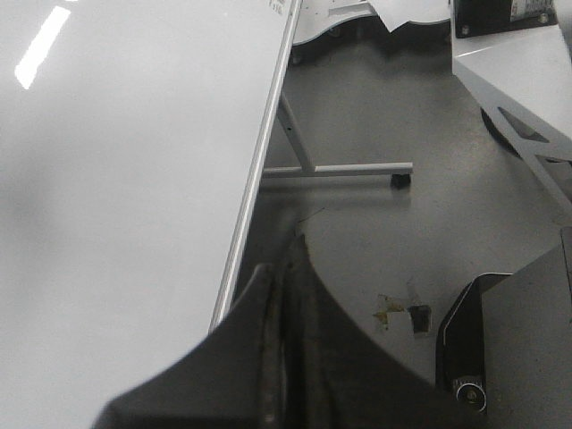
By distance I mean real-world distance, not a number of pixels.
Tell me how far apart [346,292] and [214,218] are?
777mm

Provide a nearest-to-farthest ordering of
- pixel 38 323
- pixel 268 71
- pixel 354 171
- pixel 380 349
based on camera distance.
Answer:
pixel 380 349
pixel 38 323
pixel 268 71
pixel 354 171

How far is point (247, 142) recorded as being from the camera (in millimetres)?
540

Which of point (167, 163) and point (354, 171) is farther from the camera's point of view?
point (354, 171)

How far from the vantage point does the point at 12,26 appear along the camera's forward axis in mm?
396

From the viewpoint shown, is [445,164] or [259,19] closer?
[259,19]

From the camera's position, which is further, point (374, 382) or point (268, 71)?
point (268, 71)

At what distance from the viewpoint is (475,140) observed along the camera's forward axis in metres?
1.32

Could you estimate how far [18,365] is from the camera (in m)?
0.34

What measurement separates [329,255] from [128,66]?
2.974ft

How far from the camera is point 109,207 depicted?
417 millimetres

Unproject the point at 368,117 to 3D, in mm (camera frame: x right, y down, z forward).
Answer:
(279, -263, 1496)

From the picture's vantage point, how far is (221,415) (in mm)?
54

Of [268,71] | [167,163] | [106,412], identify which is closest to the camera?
[106,412]

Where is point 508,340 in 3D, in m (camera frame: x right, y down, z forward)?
(0.353, 0.232, 0.704)

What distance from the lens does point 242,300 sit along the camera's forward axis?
0.330ft

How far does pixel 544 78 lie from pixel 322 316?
427 mm

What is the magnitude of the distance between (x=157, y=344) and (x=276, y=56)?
1.319ft

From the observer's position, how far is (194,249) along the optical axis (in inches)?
18.18

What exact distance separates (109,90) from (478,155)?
44.23 inches

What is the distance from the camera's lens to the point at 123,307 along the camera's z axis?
0.41 meters

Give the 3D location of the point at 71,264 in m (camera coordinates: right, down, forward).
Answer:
(-0.188, 0.062, 0.387)

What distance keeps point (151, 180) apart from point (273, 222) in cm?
94.8
